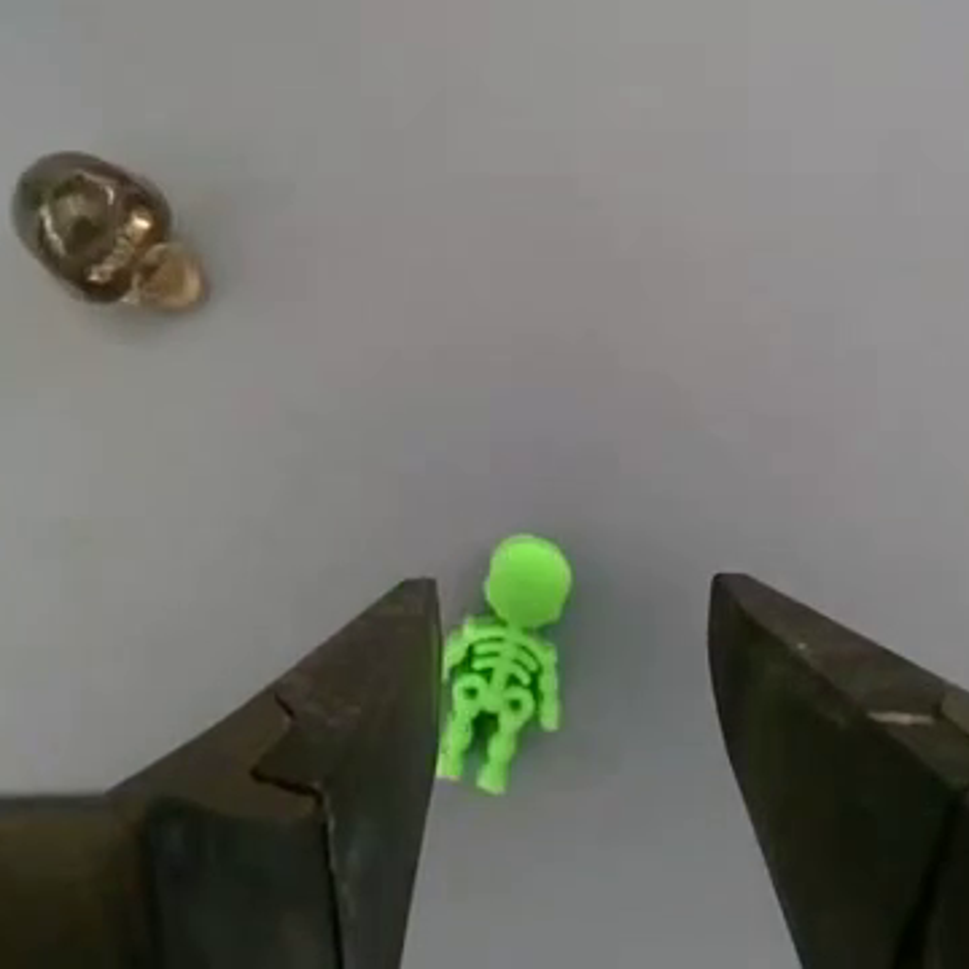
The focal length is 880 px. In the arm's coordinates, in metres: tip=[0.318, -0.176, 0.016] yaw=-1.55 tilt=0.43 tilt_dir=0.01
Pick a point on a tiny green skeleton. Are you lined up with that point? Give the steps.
Tiny green skeleton: pixel (499, 658)
Spot straight below the gripper: (564, 619)
Error right in the image ≈ -0.009 m
Error up in the image ≈ -0.005 m
Image right, in the arm's axes = (cos(yaw), sin(yaw)) = (cos(-1.55), sin(-1.55)) = (0.021, -1.000)
Image up, in the arm's axes = (-sin(yaw), cos(yaw)) = (1.000, 0.021)
Move = error right × image right + error up × image up = -0.009 × (0.021, -1.000) + (-0.005) × (1.000, 0.021) = (-0.005, 0.009) m
Goal = tip + move = (0.318, -0.176) + (-0.005, 0.009) = (0.313, -0.167) m
Length of the move = √((-0.005)² + 0.009²) = 0.010 m
Lined up (within 0.02 m)? 0.010 < 0.02, so yes
